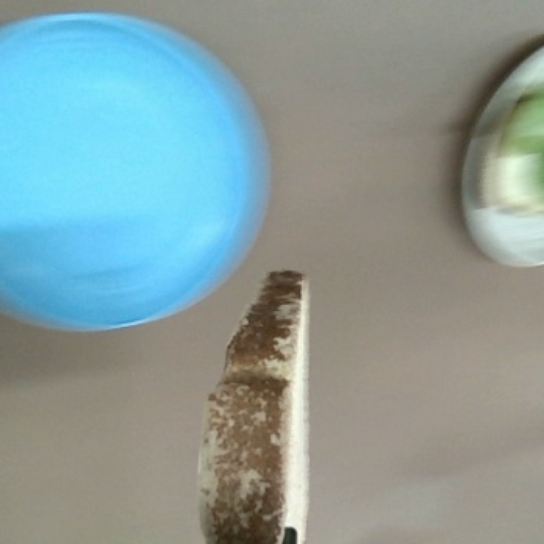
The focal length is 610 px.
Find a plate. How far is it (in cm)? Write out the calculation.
Position in the image: (85, 155)
Opposite edges: (85, 13), (85, 329)
Size in pixels = 329 - 13 = 316 px
Real size ~ 20.0 cm
Distance from the camera = focal length * real size / size in pixels = 610 * 20.0 / 316 = 38.6 cm
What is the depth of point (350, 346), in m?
0.559
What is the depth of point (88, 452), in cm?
50.4
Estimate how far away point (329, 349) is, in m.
0.550
